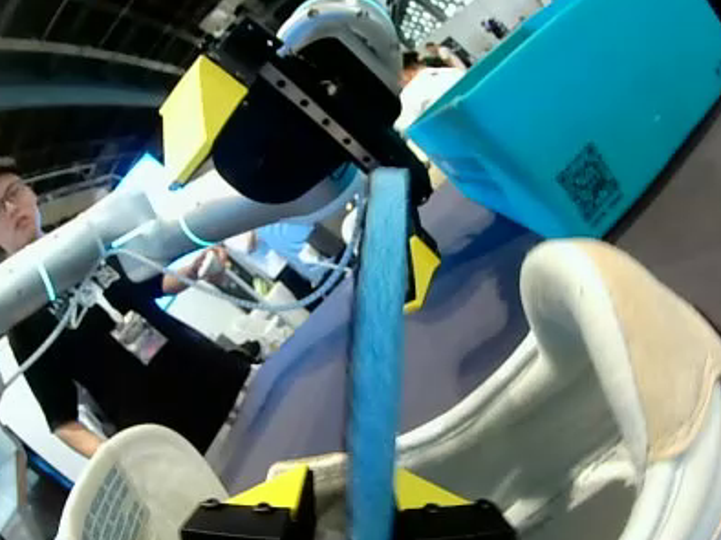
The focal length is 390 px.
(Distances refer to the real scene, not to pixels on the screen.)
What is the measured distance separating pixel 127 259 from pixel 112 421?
48.1 centimetres

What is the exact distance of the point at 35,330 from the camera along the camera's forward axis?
0.644 meters

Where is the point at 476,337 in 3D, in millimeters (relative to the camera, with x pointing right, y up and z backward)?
(93, -52, -295)

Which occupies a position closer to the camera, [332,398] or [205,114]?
[205,114]

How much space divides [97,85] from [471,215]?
20.657 ft

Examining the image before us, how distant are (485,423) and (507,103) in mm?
198

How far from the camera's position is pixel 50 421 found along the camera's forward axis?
0.676 meters

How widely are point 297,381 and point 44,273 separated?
18.53 inches

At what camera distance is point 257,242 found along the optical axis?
3549mm

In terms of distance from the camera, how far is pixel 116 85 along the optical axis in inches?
184.37

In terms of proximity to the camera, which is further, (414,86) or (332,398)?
(414,86)

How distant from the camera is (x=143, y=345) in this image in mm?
825

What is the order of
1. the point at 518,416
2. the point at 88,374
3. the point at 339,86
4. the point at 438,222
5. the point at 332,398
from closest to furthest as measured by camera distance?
the point at 518,416, the point at 339,86, the point at 332,398, the point at 438,222, the point at 88,374

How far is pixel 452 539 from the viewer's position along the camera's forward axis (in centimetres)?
6.4

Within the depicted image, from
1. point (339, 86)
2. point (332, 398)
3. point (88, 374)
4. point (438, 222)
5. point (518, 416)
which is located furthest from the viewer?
point (88, 374)

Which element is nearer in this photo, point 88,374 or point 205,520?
point 205,520

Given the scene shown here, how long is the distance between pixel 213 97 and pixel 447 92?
0.516 metres

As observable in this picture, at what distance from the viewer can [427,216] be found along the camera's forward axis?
69.8cm

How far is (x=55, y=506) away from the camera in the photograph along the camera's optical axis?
1696 millimetres

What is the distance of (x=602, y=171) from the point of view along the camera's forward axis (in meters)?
0.229

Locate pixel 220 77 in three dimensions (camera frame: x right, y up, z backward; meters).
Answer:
(-0.050, 0.072, -0.122)

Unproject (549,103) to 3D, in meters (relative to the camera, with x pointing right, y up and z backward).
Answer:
(0.124, 0.114, -0.217)

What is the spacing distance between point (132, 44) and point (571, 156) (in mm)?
6525
